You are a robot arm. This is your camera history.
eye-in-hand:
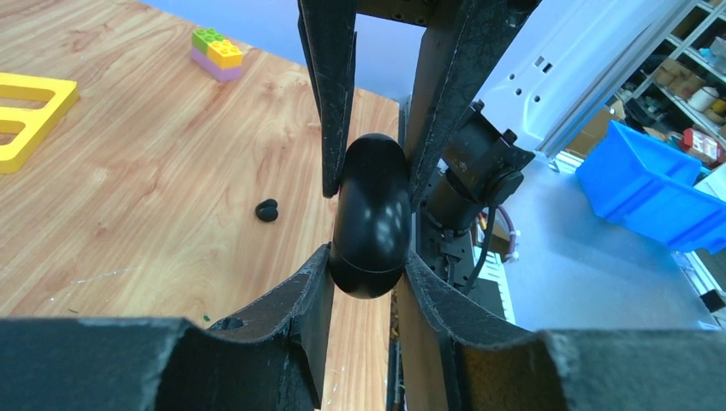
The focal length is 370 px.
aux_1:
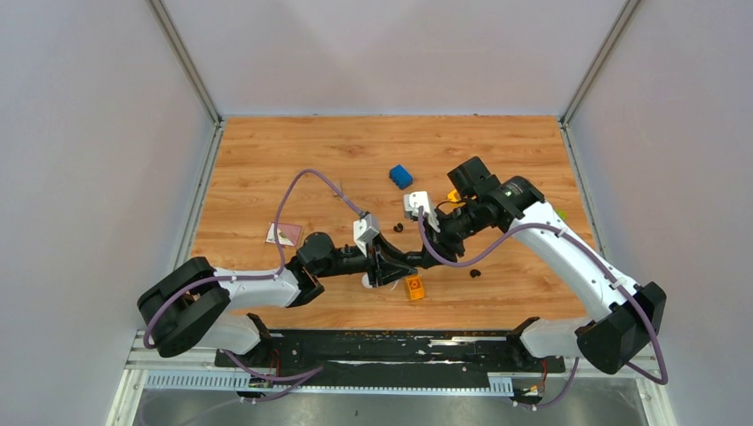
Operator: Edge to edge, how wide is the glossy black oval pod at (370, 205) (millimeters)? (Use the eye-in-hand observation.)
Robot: approximately 24 mm
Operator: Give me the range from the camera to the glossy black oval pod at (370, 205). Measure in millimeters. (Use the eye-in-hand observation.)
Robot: approximately 114 mm
